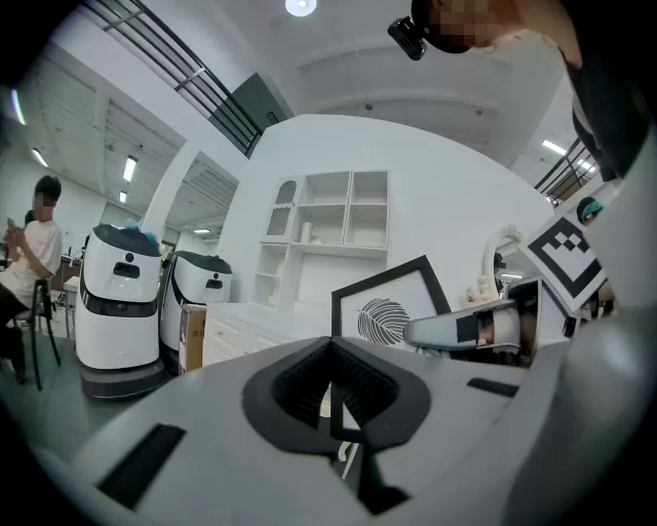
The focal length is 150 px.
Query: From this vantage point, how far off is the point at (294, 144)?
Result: 182.9 cm.
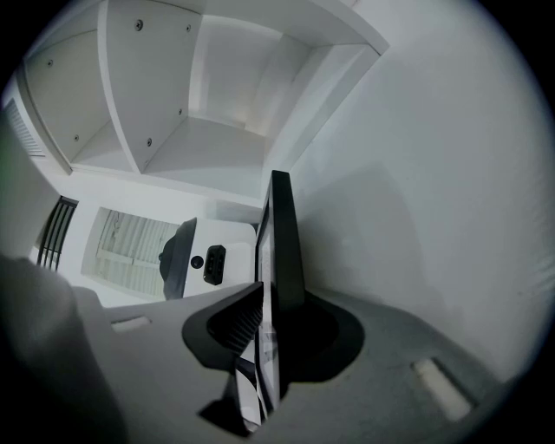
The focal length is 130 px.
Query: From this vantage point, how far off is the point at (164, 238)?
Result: 305.0 cm.
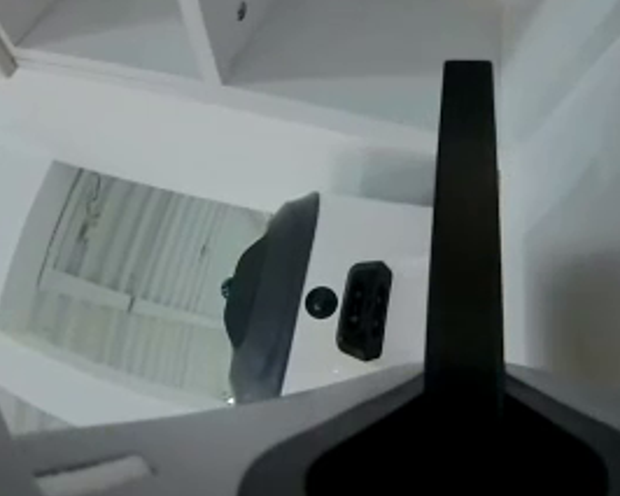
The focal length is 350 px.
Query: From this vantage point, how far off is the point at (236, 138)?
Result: 93.5 cm.
